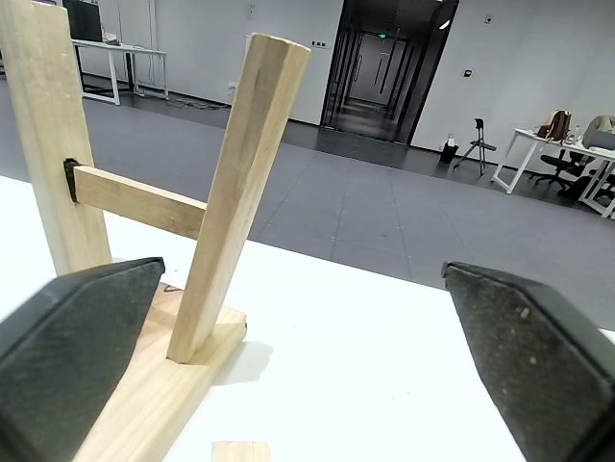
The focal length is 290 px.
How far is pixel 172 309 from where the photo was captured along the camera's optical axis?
26.1 cm

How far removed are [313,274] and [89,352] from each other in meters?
0.310

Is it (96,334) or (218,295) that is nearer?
(96,334)

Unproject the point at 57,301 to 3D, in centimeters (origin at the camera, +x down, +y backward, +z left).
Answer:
(1.3, -6.9, 5.9)

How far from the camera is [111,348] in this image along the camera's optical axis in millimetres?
84

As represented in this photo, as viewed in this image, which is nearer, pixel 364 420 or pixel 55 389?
pixel 55 389

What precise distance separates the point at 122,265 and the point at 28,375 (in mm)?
34

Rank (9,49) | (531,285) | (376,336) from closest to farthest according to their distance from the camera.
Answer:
(531,285)
(9,49)
(376,336)

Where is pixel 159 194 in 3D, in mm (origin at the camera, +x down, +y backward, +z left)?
(-35, -191, 96)

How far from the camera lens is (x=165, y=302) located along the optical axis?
26.6 centimetres

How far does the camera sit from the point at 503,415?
73 mm

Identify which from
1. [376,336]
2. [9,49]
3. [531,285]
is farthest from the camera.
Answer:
[376,336]

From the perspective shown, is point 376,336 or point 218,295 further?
point 376,336

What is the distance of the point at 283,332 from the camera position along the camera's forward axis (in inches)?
11.54

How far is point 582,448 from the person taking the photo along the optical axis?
5.2 centimetres

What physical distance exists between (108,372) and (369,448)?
20.3cm

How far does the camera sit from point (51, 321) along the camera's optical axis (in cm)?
6.7

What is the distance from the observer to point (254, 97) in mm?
143

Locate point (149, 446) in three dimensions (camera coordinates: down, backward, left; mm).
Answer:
(117, -172, 92)

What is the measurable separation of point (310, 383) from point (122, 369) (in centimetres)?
19.1

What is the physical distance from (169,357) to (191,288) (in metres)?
0.065

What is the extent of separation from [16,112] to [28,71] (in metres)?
0.027

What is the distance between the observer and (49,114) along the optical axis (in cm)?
18.7
